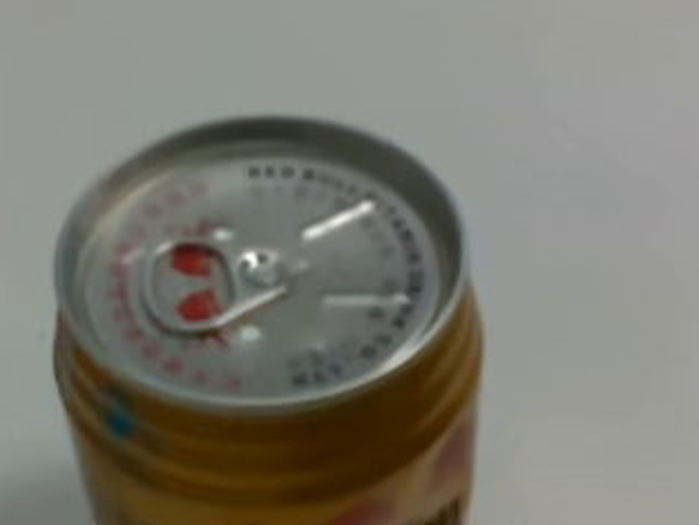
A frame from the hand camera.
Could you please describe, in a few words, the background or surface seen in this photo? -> A plain, pale gray or off-white surface
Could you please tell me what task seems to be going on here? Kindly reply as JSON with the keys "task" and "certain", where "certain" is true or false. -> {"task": "possibly approaching or inspecting a drink can", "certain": false}
need distance the spot at pixel 264,88 to the spot at pixel 615,246
Use centimetres. Round it. -> 13 cm
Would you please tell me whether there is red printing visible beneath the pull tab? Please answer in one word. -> Yes
